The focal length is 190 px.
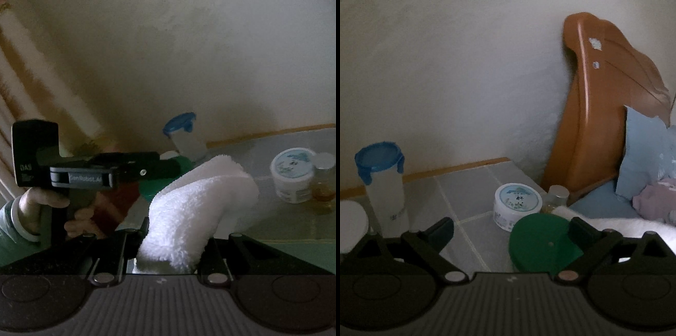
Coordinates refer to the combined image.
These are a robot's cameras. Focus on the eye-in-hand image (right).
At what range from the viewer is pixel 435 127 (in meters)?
0.437

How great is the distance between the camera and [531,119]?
59.6 cm

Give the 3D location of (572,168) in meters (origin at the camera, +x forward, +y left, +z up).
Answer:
(0.544, -0.188, 0.000)

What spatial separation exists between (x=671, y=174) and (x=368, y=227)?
139.6 cm

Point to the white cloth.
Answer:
[638, 232]

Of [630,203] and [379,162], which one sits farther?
[630,203]

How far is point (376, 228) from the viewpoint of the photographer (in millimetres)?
300

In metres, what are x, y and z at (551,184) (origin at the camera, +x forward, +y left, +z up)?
(0.645, -0.145, -0.055)

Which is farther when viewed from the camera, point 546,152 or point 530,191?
point 546,152

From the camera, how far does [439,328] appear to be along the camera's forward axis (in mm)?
32

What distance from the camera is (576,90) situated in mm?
479

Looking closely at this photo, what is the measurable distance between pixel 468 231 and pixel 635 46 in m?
1.106

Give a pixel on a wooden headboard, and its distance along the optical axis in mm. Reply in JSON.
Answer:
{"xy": [604, 103], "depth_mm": 504}

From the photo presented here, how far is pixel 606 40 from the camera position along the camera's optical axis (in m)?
0.450

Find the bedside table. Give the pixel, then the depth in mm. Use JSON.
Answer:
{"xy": [467, 186], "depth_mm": 470}

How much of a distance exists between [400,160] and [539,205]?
0.870 feet

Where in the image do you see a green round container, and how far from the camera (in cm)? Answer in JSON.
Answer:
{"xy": [539, 243], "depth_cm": 12.4}

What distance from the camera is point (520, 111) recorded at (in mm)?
557

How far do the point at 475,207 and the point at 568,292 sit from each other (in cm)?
38.3

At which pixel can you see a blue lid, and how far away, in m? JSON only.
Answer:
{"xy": [380, 157], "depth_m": 0.228}

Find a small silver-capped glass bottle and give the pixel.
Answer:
[558,196]

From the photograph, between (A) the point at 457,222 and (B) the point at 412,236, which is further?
(A) the point at 457,222

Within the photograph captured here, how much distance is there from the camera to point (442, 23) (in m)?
0.304
